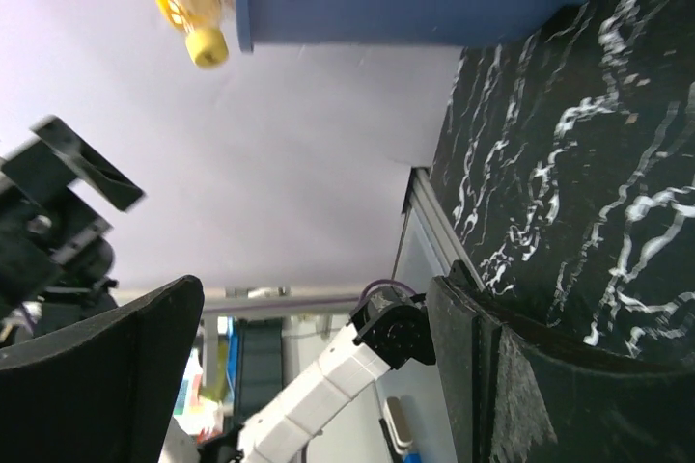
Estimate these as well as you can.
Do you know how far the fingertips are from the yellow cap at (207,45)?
0.263m

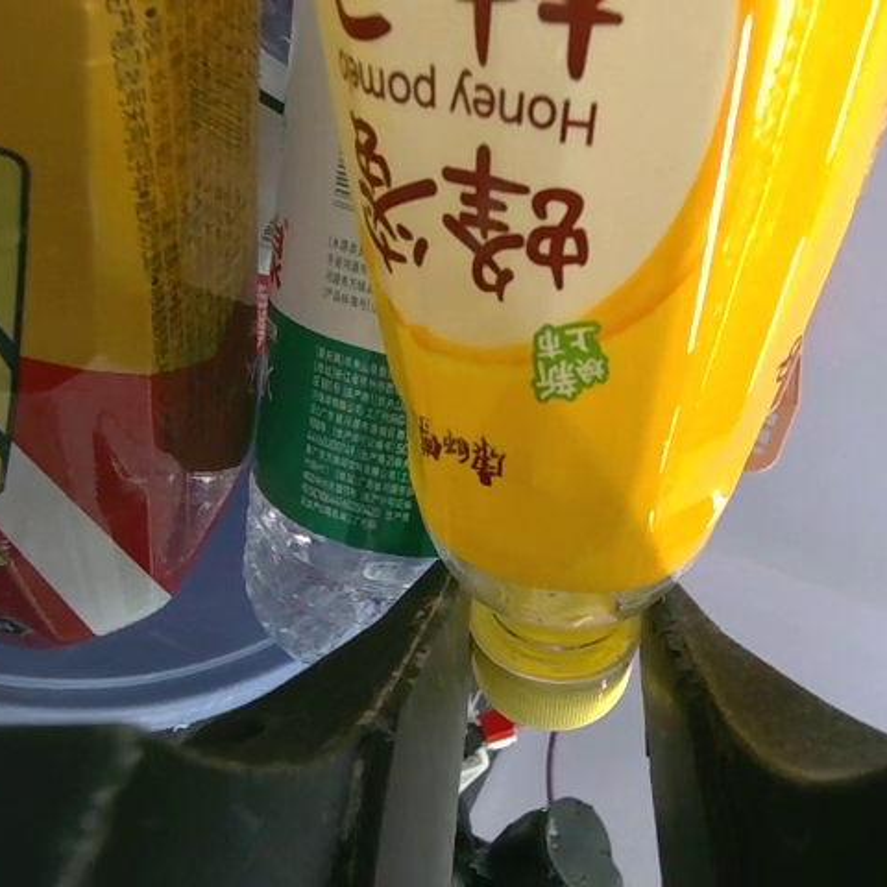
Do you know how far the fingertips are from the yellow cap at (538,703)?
0.034m

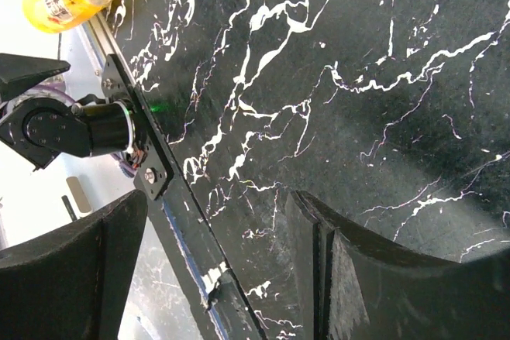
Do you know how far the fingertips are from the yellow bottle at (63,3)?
0.371m

